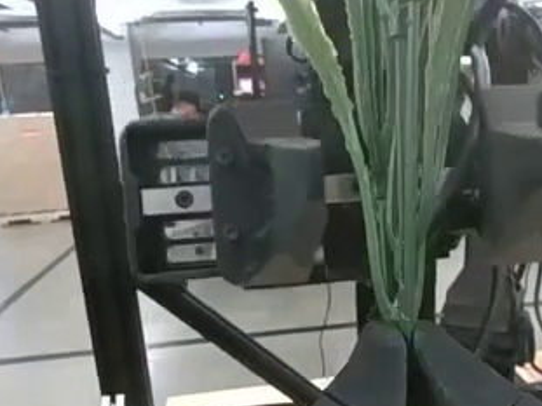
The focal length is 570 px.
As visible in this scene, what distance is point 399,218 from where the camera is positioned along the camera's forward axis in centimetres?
11.0

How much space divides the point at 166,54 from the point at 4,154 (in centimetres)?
173.5

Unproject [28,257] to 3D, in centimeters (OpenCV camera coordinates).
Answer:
(-189.8, 44.2, 477.2)

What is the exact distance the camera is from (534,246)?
0.557 ft

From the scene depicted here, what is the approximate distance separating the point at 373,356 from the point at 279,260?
0.086 meters

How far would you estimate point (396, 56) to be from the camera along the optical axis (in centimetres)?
11.4

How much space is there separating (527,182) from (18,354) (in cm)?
313.3

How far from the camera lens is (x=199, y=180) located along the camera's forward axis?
0.206m

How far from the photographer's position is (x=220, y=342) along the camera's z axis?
0.518 meters

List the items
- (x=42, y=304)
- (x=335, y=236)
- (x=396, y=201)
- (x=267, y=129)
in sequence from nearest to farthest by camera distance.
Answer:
(x=396, y=201) → (x=267, y=129) → (x=335, y=236) → (x=42, y=304)

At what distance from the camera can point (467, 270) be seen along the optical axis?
0.531 metres

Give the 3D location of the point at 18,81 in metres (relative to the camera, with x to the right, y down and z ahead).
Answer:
(-2.108, -1.020, 5.215)

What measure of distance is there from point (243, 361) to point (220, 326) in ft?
0.134

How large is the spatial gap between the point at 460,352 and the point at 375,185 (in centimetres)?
4.1

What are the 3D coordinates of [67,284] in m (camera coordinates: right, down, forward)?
(-1.339, 0.555, 3.959)

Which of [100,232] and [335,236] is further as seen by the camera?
[100,232]

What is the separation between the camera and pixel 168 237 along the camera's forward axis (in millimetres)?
208

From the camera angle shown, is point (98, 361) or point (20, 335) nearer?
point (98, 361)

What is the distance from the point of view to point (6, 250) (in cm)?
509.6

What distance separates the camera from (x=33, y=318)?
11.199 feet

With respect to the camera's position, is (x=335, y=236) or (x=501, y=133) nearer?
(x=501, y=133)

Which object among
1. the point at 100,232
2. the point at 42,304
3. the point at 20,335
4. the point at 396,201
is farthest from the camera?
the point at 42,304

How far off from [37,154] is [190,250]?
5517 millimetres
